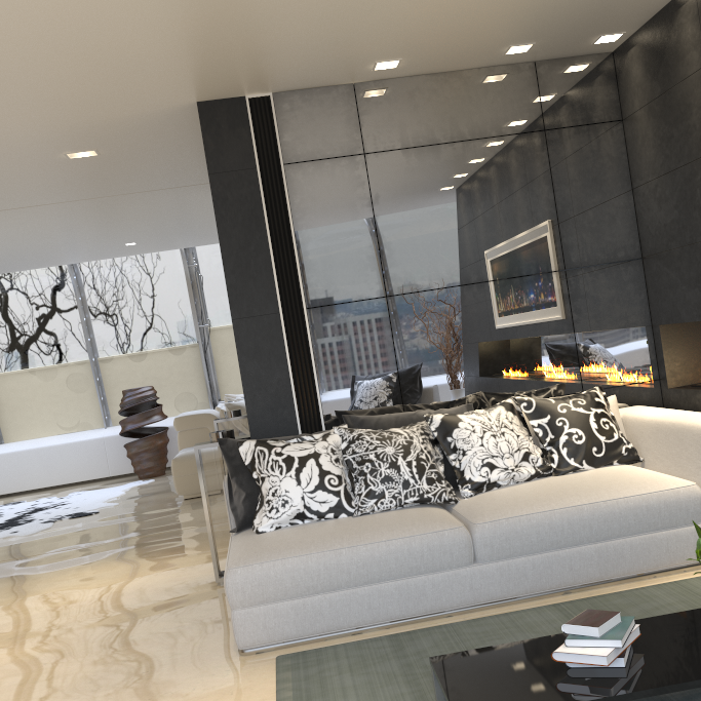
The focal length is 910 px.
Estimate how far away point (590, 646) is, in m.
2.898
